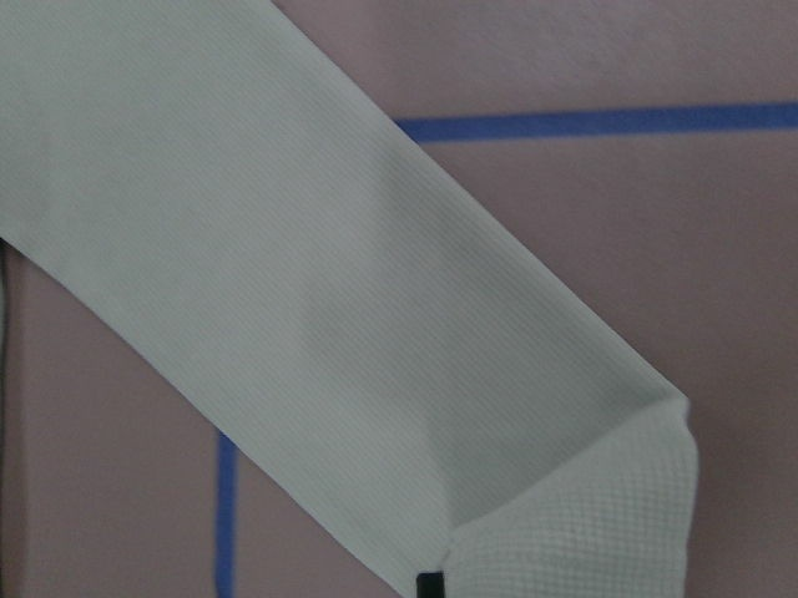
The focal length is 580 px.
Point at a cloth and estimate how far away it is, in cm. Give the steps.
Location: (201, 175)
Endpoints: (223, 430), (451, 178)
Size in the image = √((451 − 223)² + (430 − 178)²) = 340 px
Physical size ≈ 14.7 cm
Distance = focal length × physical size ÷ size in the image = 580 × 14.7 ÷ 340 = 25.1 cm
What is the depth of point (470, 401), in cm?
23.3
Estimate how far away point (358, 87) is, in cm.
24.7
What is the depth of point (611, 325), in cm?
22.3
